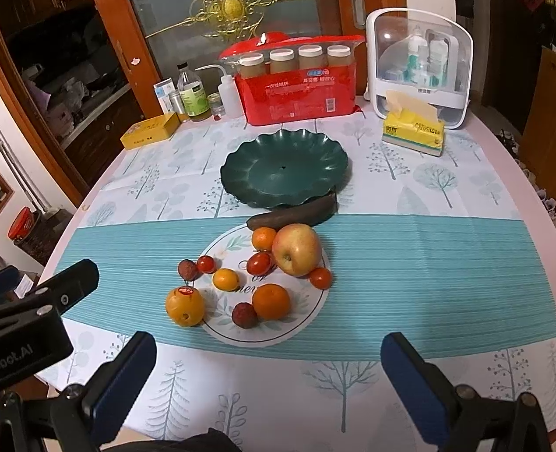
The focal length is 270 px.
1. Work out how far the apple at (296, 248) is from the round white placemat at (268, 335).
a. 113 mm
b. 160 mm
a. 113 mm
2. Work out how far pixel (330, 53) is from the stickered yellow-orange fruit at (184, 305).
a. 1050 mm
b. 187 mm
c. 333 mm
d. 591 mm
d. 591 mm
3. Work out how far the kumquat-like yellow fruit at (226, 279) is from the darkened banana at (298, 213).
a. 228 mm
b. 142 mm
b. 142 mm
4. Work out how far the dark green scalloped plate at (285, 171) is from the desk at (465, 261).
a. 193 mm
b. 58 mm
c. 354 mm
d. 106 mm
c. 354 mm
5. Work out how far pixel (279, 263) is from the small mandarin at (264, 238).
a. 28 mm
b. 49 mm
b. 49 mm
6. Work out how far pixel (101, 169) is from pixel (424, 370).
a. 1087 mm
b. 1816 mm
b. 1816 mm
